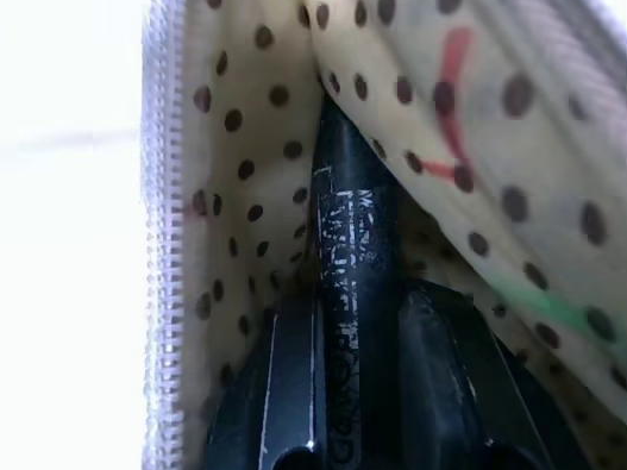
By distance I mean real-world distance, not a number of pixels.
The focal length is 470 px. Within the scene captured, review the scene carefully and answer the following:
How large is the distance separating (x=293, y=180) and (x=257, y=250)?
0.60 inches

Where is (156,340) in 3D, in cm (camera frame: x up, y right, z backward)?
(-1.5, -2.3, -6.7)

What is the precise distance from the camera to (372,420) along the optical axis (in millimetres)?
82

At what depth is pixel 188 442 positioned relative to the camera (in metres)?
0.067

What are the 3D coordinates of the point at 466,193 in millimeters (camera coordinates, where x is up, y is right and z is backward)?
(6, 24, -73)

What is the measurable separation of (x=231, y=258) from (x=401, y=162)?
0.033 metres

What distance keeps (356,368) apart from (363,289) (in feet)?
0.047

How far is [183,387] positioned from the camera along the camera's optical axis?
0.068m

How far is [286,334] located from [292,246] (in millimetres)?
27

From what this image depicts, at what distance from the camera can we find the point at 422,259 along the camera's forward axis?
10.5 centimetres

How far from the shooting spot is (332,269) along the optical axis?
88mm

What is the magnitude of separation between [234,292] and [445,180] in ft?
0.131

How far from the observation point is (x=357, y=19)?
7.1cm

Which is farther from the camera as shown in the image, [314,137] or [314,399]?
[314,137]

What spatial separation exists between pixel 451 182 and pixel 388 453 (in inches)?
1.89

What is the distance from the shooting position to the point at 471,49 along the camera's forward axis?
0.199 ft

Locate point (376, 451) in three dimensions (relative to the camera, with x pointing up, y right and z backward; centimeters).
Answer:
(-3.8, 1.1, -8.1)

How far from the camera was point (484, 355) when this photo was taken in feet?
0.211

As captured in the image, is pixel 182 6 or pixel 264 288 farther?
pixel 264 288

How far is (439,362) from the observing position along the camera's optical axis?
6.5 cm

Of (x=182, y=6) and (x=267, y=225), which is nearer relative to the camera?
(x=182, y=6)
